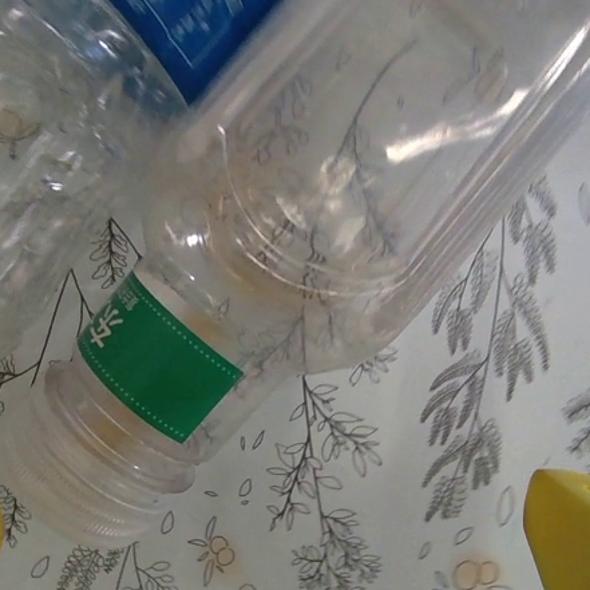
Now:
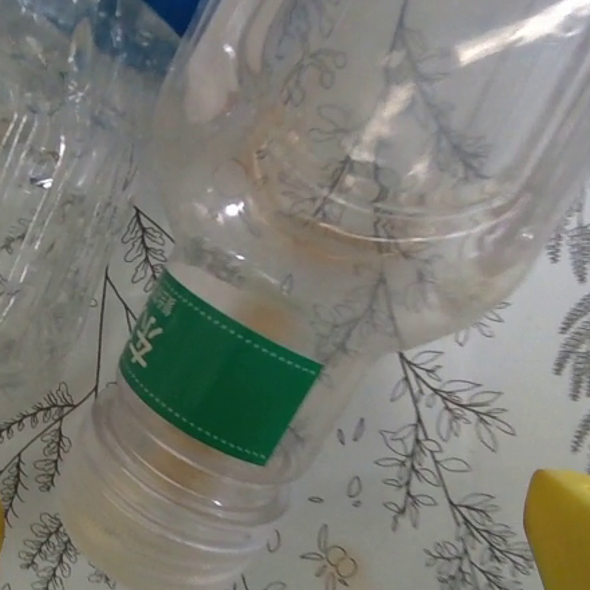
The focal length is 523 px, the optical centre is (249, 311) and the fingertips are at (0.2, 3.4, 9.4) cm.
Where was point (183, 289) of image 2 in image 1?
[147, 292]
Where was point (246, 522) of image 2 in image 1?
[157, 488]
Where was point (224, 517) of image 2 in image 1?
[140, 479]
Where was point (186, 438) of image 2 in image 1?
[124, 409]
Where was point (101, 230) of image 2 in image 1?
[82, 231]
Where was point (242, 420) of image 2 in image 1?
[172, 403]
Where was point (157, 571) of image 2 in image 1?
[74, 517]
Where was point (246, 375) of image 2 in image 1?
[183, 369]
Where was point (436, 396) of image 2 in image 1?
[326, 423]
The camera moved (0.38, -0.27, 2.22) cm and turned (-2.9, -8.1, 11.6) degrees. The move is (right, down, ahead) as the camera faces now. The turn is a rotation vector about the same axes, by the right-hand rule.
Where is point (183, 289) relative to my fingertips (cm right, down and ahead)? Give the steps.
Same point in image 1: (147, 292)
Lens distortion: small
With the camera's turn undone = (147, 292) rotated by (2.9, 8.1, -11.6) degrees = (217, 279)
Shift in x = 217 - 183 = 34 px
Pixels from centre = 217 - 249 = -32 px
Depth = (focal length * move right - pixels from centre * move ahead) / shift = (523 * 0.38 - (-32) * 2.22) / 34 = (198.74 - (-71.04)) / 34 = 269.78 / 34 = 7.9 cm
Right of the camera = (x - centre x) * depth / focal length = (183 - 249) * 7.9 / 523 = -1.0 cm
Down from the camera = (y - centre y) * depth / focal length = (289 - 311) * 7.9 / 523 = -0.3 cm
From the fingertips = (right, down, depth) - fingertips = (-1.0, -0.3, 7.9) - (0.2, 3.4, 9.4) = (-1.2, -3.7, -1.5) cm
Would the fingertips close on that exact spot? no
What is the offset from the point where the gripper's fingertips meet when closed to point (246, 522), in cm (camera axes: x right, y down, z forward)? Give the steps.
Same point in image 1: (157, 488)
Lens distortion: small
With the camera's turn undone = (157, 488) rotated by (2.9, 8.1, -11.6) degrees = (266, 465)
Shift in y = 465 - 522 = -57 px
Pixels from centre = 465 - 311 = 154 px
Depth = (focal length * move down - pixels from centre * move ahead) / shift = (523 * (-0.27) - 154 * 2.22) / (-57) = (-141.21 - 341.88) / (-57) = -483.09 / (-57) = 8.5 cm
Right of the camera = (x - centre x) * depth / focal length = (246 - 249) * 8.5 / 523 = 0.0 cm
Down from the camera = (y - centre y) * depth / focal length = (522 - 311) * 8.5 / 523 = 3.4 cm
From the fingertips = (right, down, depth) - fingertips = (0.0, 3.4, 8.5) - (0.2, 3.4, 9.4) = (-0.2, 0.0, -0.9) cm
Would the fingertips close on that exact spot? yes
